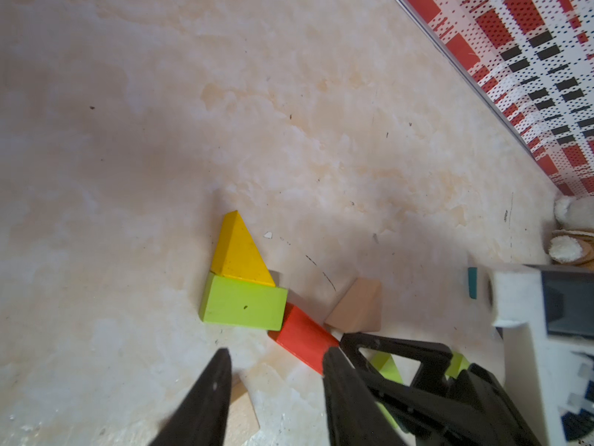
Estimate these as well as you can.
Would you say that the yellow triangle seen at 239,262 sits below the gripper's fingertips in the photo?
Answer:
Nope.
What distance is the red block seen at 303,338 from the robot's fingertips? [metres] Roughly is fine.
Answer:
Around 0.11 metres.
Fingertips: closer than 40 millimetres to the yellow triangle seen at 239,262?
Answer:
Nope.
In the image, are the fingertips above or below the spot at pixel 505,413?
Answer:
Above.
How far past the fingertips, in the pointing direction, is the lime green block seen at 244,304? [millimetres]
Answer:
Around 71 millimetres.
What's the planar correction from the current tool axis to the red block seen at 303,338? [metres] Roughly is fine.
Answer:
Right: 0.02 metres / down: 0.08 metres.
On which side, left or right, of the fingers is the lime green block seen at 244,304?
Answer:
Left.
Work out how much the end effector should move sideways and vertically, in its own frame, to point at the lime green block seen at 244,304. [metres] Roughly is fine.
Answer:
Left: 0.02 metres / down: 0.04 metres.
